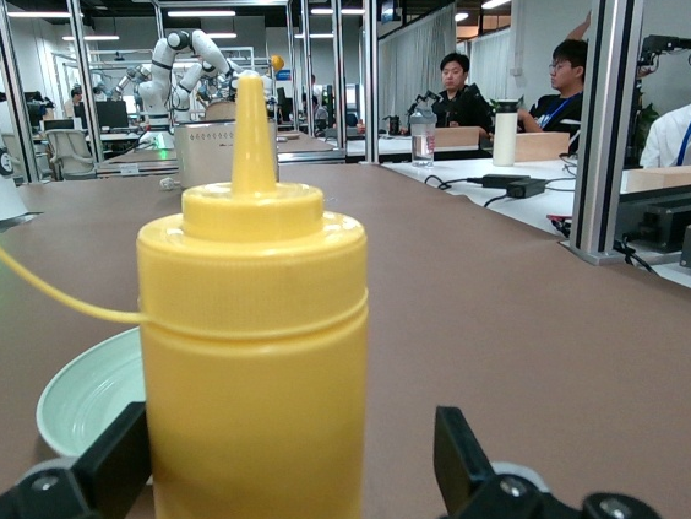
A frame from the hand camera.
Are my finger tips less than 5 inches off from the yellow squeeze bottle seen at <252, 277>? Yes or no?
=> Yes.
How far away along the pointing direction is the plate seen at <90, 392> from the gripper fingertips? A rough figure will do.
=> 6 inches.
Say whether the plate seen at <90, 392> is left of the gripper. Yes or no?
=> Yes.
